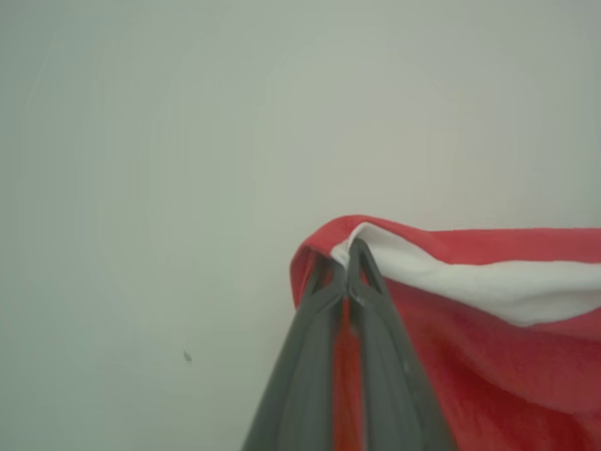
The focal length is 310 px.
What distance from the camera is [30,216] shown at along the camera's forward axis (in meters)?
0.192

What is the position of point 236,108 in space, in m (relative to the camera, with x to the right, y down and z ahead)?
(-0.053, -0.099, 0.265)

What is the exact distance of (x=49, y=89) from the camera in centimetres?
18.8

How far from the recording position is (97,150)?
0.199 meters

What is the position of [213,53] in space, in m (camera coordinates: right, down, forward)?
(-0.068, -0.137, 0.253)

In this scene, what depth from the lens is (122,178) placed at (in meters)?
0.205

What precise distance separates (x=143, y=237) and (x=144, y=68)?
4.51 inches

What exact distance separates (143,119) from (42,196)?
0.245 ft

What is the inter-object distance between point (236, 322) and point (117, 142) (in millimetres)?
174

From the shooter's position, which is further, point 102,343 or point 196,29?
point 196,29

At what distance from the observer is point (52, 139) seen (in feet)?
0.628

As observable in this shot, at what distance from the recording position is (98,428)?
214 millimetres

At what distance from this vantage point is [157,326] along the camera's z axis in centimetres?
22.5

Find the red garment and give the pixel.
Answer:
[559,376]

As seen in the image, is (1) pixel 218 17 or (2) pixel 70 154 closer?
(2) pixel 70 154

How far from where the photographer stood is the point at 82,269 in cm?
20.2

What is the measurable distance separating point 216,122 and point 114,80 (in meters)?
0.077
